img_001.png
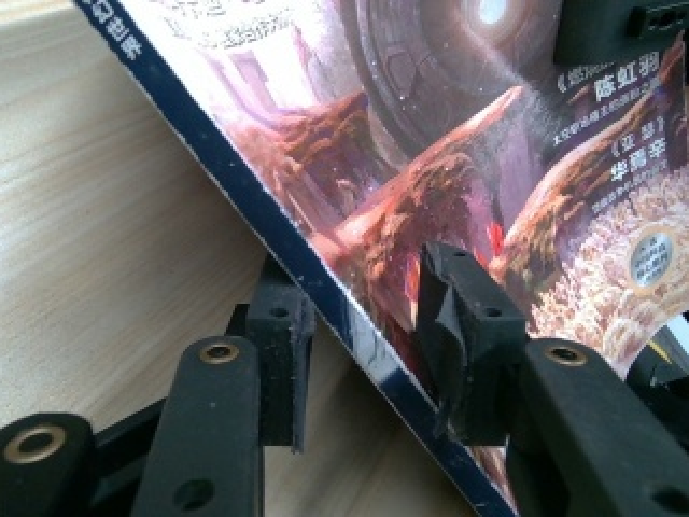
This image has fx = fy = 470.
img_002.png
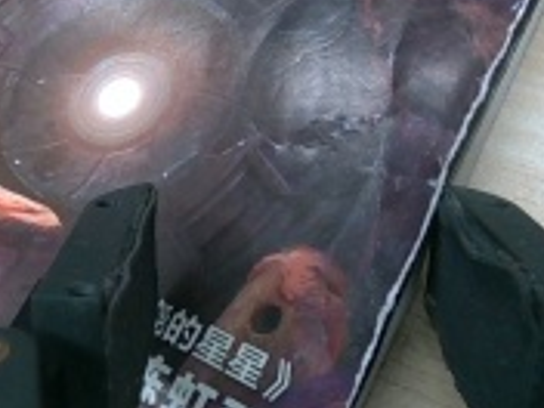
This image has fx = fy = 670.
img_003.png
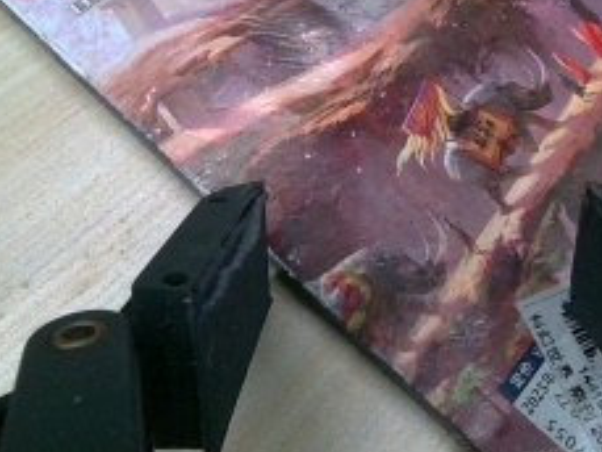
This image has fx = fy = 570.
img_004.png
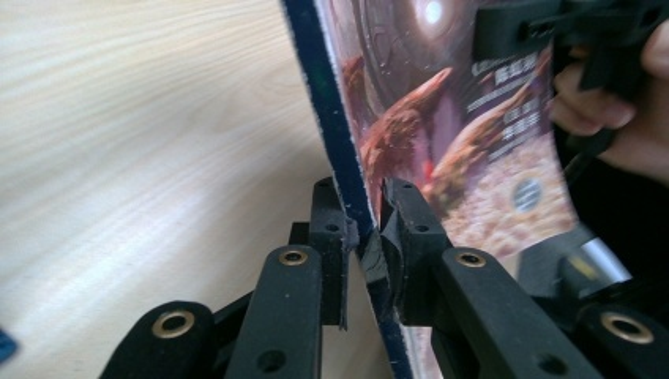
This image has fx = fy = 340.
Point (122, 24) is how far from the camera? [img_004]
about 11.6in
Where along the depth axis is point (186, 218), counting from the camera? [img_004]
about 7.9in
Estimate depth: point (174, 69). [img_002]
about 5.1in
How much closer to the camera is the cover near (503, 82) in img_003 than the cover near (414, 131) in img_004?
1.3in
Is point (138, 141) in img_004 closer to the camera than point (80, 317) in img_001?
no
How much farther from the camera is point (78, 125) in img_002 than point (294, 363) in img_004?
3.2in
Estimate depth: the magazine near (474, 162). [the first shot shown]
about 5.7in
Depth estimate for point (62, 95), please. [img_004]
about 8.9in
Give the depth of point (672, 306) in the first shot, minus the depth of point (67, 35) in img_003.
2.6in
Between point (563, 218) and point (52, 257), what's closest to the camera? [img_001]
point (52, 257)
